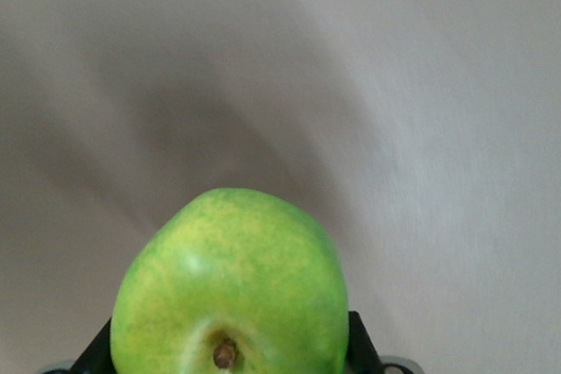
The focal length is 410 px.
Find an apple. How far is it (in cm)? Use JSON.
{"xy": [231, 315], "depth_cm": 11.2}
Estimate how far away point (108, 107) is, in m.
0.228
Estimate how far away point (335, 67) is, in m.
0.208
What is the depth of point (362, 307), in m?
0.225
